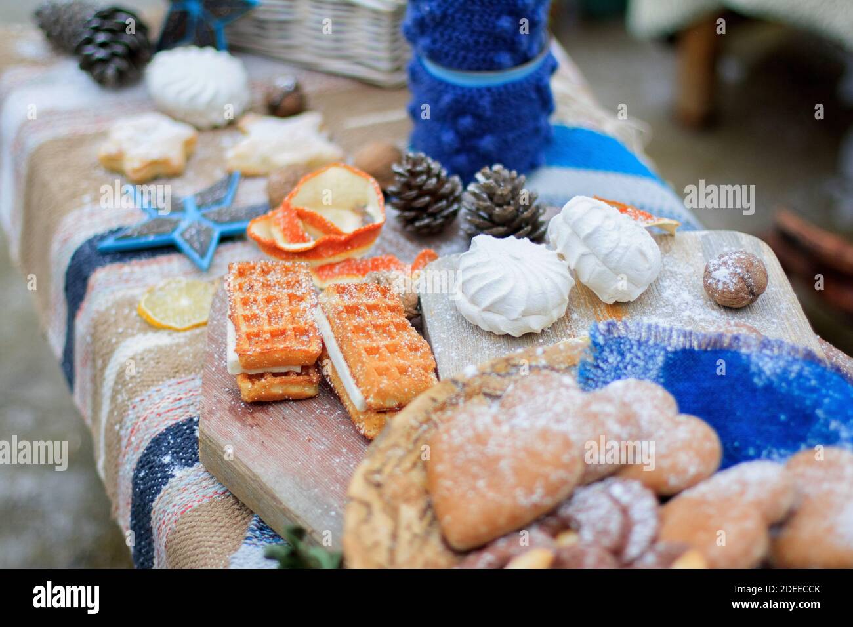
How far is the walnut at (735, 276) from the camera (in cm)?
45.8
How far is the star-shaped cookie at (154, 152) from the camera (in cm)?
62.2
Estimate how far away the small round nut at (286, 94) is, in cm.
68.0
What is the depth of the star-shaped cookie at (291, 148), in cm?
63.3
